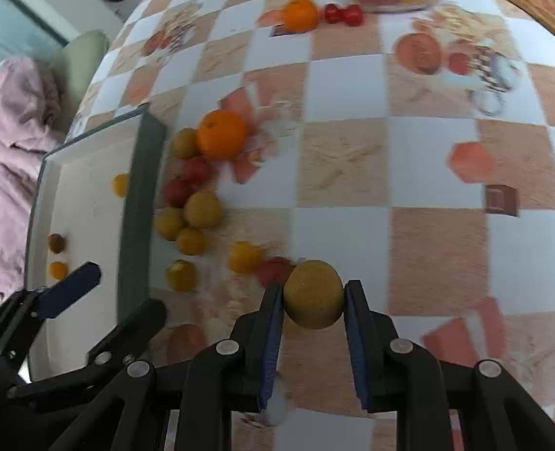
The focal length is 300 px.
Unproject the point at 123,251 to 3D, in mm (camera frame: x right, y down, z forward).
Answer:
(-120, 20, 208)

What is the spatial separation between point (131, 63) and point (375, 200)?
15.04 inches

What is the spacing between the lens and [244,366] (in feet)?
0.242

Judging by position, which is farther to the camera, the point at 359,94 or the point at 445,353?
the point at 359,94

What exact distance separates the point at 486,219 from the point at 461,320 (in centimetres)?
6.4

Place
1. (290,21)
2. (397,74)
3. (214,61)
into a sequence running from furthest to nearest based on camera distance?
(214,61) → (290,21) → (397,74)

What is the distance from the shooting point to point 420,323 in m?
0.153

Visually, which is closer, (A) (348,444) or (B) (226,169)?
(A) (348,444)

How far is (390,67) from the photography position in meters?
0.198

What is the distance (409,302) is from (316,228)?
7.5 centimetres

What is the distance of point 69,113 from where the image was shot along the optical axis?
2.072ft

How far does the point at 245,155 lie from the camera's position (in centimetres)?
22.5

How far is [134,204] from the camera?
0.224 meters

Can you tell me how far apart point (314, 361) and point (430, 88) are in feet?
0.676

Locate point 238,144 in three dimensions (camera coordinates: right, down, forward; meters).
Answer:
(-0.029, -0.059, 0.213)

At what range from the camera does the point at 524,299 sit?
130mm

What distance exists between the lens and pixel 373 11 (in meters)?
0.217

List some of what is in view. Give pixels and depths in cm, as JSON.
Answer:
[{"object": "yellow-brown round fruit", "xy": [314, 286], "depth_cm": 10.3}]
